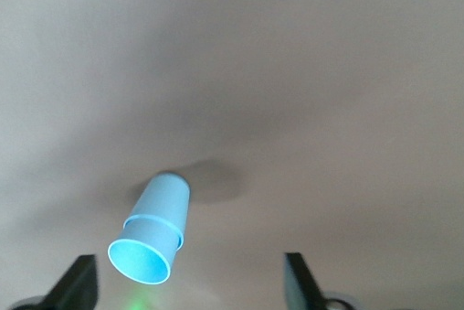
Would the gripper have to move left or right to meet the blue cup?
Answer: left
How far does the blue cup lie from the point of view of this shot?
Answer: 39.6 cm
